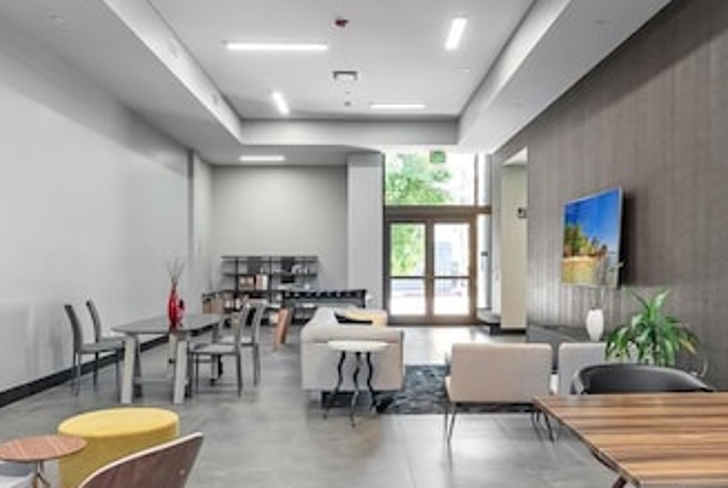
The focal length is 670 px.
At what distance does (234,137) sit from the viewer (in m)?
11.7

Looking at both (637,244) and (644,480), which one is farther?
(637,244)

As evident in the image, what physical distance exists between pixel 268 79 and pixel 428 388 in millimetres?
5138

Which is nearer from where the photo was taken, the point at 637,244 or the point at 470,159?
the point at 637,244

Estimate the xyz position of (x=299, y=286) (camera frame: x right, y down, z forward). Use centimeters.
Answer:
(-139, 94, 1457)

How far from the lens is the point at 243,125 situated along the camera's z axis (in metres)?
12.2

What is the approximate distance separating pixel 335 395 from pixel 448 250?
8689 millimetres

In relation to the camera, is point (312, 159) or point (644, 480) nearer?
point (644, 480)

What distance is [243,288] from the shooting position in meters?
14.7

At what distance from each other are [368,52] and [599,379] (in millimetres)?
6255

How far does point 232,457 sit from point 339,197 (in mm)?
10538

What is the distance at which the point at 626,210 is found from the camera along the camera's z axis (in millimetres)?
6691

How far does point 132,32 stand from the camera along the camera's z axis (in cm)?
657

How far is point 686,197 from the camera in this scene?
17.9 ft

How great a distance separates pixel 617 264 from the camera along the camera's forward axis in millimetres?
6619

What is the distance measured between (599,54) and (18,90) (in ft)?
19.4

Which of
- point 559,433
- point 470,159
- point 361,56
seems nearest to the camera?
point 559,433

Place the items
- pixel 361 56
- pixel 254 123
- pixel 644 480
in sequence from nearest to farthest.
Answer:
pixel 644 480, pixel 361 56, pixel 254 123

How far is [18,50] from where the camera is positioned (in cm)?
666

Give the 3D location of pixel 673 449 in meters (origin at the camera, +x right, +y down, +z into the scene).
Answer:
(0.84, 0.56, 1.77)

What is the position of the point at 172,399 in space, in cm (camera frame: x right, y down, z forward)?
(-185, 152, 647)

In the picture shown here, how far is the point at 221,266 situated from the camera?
48.4ft

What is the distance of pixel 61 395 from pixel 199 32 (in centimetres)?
425
